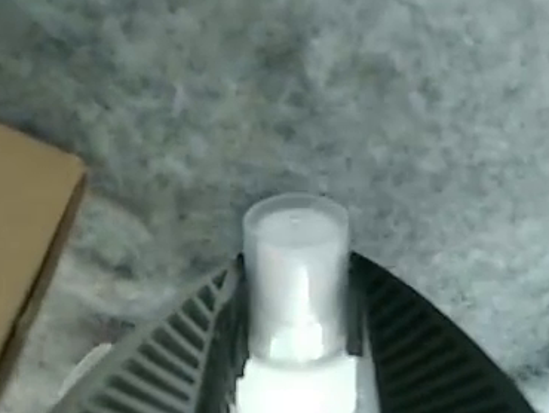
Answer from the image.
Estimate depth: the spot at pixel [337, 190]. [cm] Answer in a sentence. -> In this image, the depth of the spot at pixel [337, 190] is roughly 12.7 cm.
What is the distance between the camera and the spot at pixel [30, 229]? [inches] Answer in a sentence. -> In this image, the depth of the spot at pixel [30, 229] is roughly 3.8 in.
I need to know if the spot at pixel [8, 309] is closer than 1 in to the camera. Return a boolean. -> False
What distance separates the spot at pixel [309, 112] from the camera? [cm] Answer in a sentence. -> From where the picture was taken, the spot at pixel [309, 112] is about 12.0 cm away.
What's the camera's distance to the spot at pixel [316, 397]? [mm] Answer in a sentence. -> The spot at pixel [316, 397] sits 119 mm from the camera.
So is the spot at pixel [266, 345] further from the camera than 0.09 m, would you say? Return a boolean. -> True
